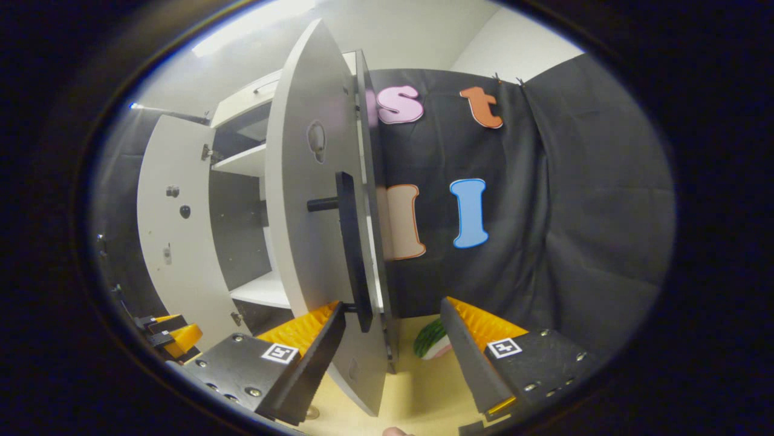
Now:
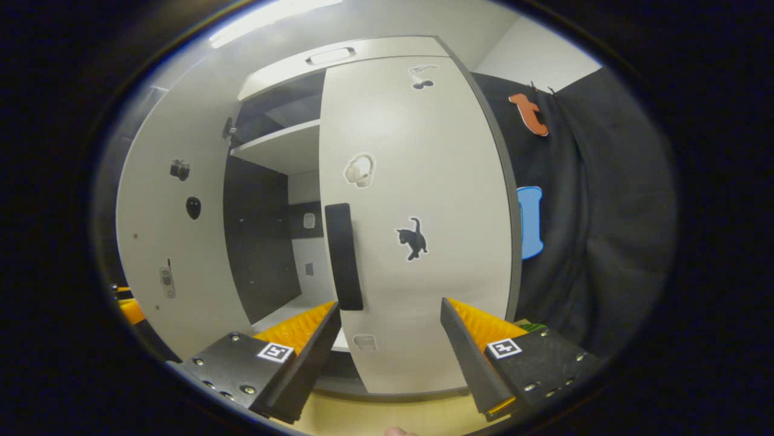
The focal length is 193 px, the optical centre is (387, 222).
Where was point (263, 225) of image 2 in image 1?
[240, 218]
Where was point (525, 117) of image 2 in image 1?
[475, 110]
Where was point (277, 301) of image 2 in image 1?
[252, 275]
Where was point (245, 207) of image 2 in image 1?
[225, 206]
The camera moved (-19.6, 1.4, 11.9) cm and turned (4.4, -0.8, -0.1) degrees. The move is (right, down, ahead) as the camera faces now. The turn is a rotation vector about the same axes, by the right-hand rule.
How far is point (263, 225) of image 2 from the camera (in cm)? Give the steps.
In image 1: (240, 218)
Lens distortion: too large to triangulate
Depth ≈ 42.4 cm
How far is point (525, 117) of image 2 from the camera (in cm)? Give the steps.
In image 1: (475, 110)
Lens distortion: too large to triangulate
Depth ≈ 52.8 cm
